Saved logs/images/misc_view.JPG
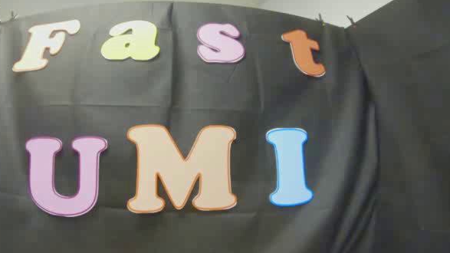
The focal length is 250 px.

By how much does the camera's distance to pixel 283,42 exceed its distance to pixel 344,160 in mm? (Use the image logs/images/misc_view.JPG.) 162
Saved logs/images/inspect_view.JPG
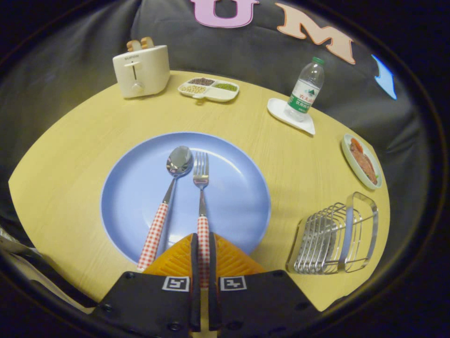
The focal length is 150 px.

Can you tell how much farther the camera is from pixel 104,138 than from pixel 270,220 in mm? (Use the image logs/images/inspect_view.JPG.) 45
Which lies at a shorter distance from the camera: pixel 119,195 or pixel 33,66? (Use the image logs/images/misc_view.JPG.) pixel 119,195
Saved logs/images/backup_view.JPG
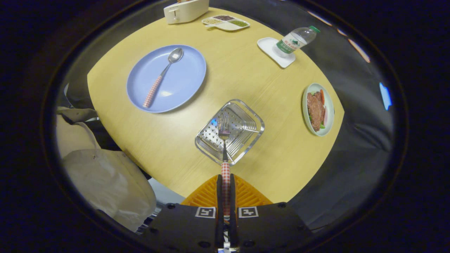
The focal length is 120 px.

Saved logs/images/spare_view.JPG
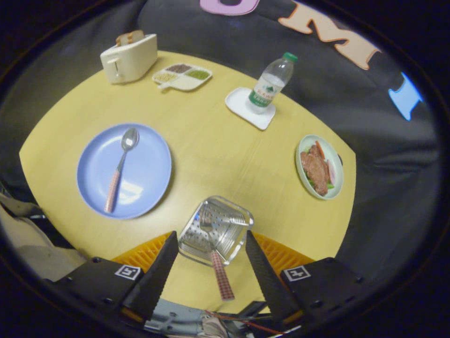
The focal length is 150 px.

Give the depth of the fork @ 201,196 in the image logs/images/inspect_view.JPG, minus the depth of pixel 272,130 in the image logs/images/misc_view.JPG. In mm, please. -670
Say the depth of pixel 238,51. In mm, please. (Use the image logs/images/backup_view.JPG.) 259
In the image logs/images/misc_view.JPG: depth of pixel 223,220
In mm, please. 724
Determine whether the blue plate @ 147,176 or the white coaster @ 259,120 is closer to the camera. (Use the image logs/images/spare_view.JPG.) blue plate
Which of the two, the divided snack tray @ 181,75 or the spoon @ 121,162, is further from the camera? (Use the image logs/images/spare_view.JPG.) divided snack tray
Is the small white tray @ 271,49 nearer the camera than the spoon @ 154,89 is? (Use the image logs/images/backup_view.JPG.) no
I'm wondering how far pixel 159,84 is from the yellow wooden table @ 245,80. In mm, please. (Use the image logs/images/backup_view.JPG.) 226
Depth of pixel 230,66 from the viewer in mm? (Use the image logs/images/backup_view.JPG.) 263
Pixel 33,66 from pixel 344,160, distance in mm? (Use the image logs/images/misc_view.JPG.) 1285
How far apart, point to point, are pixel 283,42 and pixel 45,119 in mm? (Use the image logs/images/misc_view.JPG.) 1008
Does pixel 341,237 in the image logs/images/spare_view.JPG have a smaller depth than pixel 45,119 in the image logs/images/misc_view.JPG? yes
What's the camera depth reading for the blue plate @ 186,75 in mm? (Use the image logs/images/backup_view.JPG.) 242
